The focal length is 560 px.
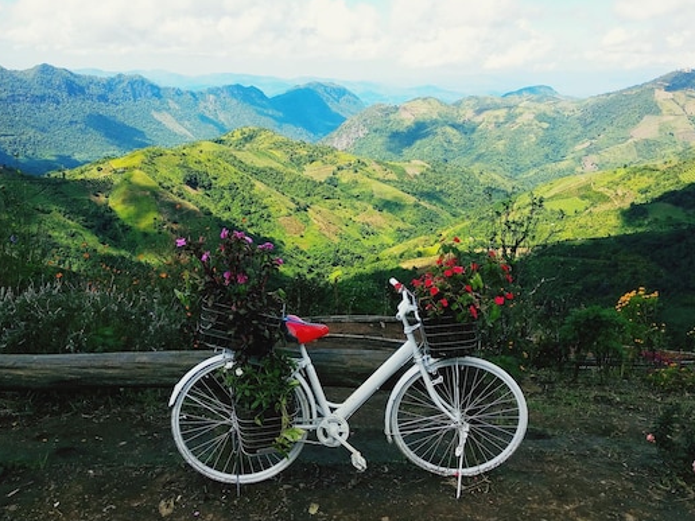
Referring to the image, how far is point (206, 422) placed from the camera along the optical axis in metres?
3.89

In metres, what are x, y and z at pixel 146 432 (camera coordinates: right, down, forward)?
(-1.68, 1.43, 4.65)

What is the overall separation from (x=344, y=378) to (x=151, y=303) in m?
2.98

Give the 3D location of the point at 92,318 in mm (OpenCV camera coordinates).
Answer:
(-2593, 590, 5610)

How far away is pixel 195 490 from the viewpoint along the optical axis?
379cm

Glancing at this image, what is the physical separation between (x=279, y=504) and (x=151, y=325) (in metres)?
2.77

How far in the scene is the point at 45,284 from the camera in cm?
662

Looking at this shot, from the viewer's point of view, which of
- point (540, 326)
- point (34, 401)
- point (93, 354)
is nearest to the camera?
point (93, 354)

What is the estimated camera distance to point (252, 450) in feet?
12.3

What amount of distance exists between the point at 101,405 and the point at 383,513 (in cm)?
292

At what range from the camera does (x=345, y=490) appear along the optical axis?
3.83 meters

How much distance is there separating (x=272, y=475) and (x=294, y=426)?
0.41 m

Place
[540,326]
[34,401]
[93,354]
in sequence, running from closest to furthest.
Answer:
1. [93,354]
2. [34,401]
3. [540,326]

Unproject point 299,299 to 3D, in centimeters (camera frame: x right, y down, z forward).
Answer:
(-81, 66, 946)

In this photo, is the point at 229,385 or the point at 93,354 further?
the point at 93,354

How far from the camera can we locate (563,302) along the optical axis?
9445 millimetres

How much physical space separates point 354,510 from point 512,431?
1534 mm

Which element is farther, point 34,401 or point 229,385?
point 34,401

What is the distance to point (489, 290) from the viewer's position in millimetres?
3951

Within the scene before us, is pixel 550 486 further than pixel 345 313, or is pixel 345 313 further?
pixel 345 313

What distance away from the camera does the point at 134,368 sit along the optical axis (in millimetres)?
4201

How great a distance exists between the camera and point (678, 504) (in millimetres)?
3815

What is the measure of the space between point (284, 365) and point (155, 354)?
52.4 inches
